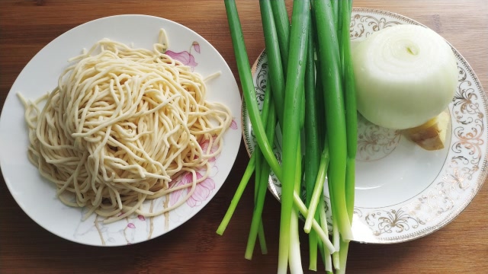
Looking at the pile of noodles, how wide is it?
~0.169 metres
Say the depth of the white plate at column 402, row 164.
~0.553 metres
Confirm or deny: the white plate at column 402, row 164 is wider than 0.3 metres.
no
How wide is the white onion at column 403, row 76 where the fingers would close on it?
~0.090 metres
